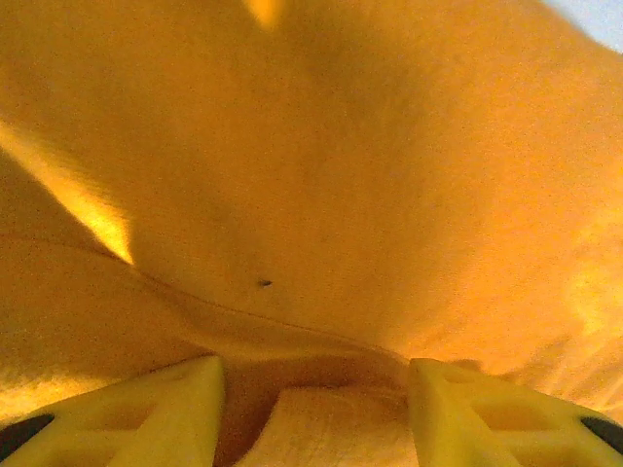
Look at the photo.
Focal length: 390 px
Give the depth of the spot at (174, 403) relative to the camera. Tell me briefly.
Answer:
6.6 centimetres.
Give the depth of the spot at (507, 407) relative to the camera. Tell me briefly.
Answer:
6.8 centimetres.
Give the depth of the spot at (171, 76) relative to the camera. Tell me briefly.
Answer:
7.2 centimetres.
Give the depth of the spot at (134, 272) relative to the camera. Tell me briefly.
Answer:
7.7 centimetres.
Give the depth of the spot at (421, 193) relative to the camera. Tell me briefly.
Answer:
10.3 centimetres.
